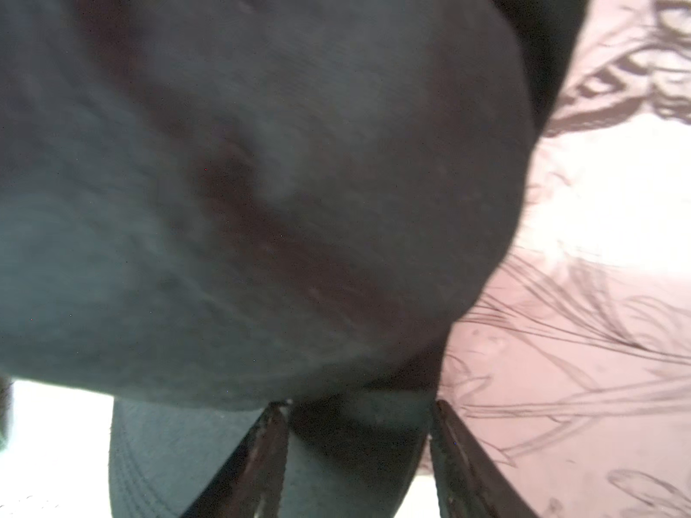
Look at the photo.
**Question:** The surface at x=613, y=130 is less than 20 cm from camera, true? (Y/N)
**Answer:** Y

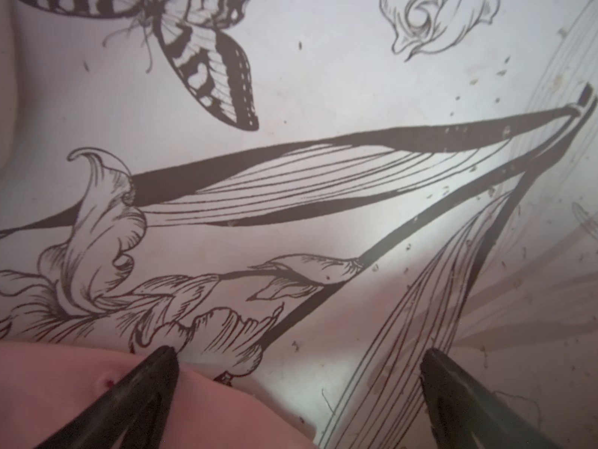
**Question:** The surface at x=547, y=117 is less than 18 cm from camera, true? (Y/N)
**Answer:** Y

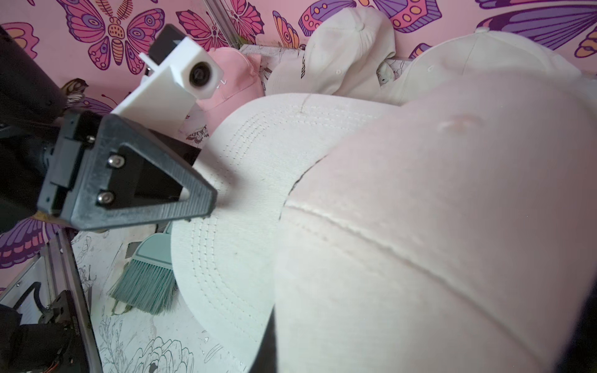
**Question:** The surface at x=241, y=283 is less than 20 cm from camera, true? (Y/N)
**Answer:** Y

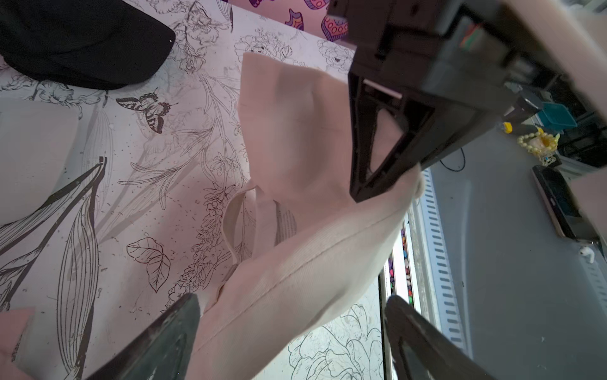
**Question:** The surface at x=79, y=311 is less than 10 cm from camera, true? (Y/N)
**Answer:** N

